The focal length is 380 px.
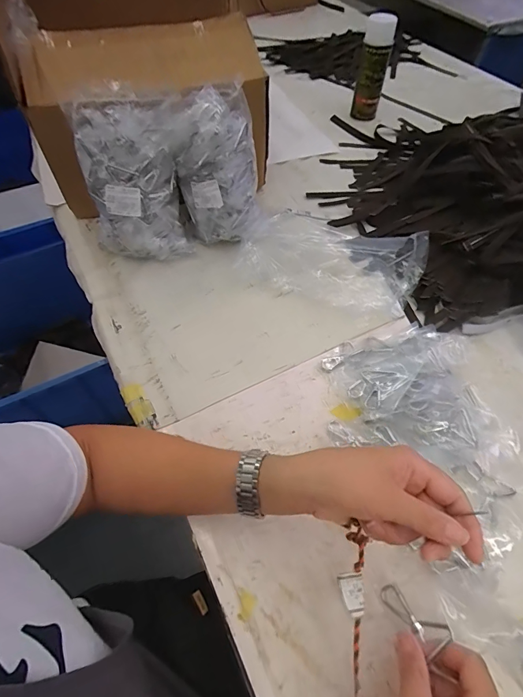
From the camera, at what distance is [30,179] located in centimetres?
146.2

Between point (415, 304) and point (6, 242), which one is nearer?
point (415, 304)

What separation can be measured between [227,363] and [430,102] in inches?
42.12

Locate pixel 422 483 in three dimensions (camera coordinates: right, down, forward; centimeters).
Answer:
(13.8, 11.5, 32.6)

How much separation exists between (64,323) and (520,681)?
1.43m

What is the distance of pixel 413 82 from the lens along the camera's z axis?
1.11m

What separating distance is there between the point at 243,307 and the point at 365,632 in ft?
1.41

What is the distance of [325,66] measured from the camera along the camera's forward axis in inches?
43.80

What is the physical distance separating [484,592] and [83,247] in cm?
73.6

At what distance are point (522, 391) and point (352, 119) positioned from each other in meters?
0.78

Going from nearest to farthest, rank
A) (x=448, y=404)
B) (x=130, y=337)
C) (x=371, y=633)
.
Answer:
(x=371, y=633) < (x=448, y=404) < (x=130, y=337)

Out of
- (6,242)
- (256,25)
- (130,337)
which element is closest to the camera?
(130,337)

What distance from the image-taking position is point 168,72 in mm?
711

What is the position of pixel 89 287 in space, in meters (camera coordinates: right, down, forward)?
(-0.273, -0.097, 0.608)

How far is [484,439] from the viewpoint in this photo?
468 millimetres

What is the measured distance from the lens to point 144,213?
580 millimetres

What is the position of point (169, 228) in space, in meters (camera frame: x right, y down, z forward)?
(-0.149, -0.193, 0.616)

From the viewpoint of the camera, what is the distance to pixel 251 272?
2.028 feet

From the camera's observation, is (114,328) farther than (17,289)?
No

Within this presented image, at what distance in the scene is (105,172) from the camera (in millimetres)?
546

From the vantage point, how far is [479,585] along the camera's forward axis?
37.7 centimetres

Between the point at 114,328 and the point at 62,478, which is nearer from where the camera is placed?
the point at 62,478

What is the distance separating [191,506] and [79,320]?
1.17 meters
